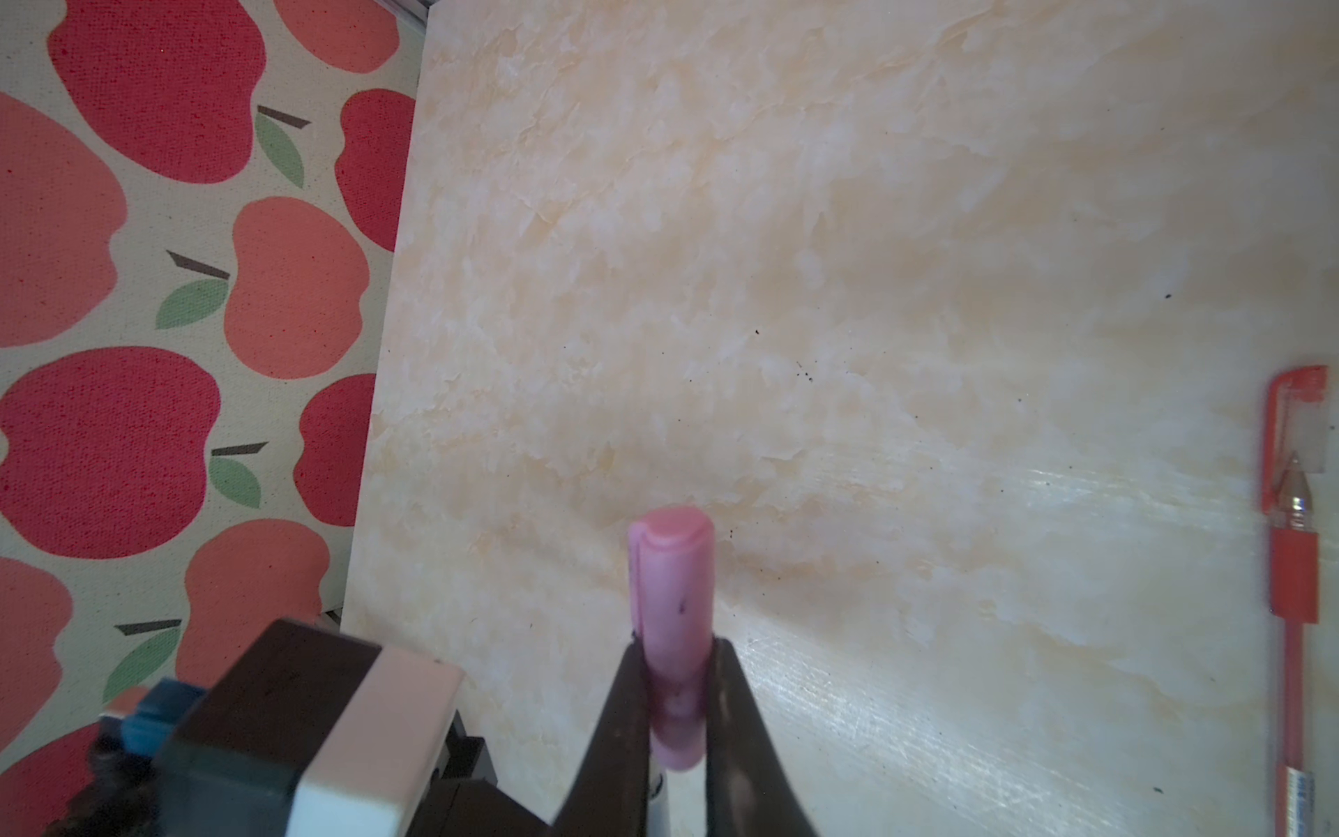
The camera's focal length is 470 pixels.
Q1. Would the pink cap go between two walls 3 cm apart? Format: JSON
A1. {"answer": true}

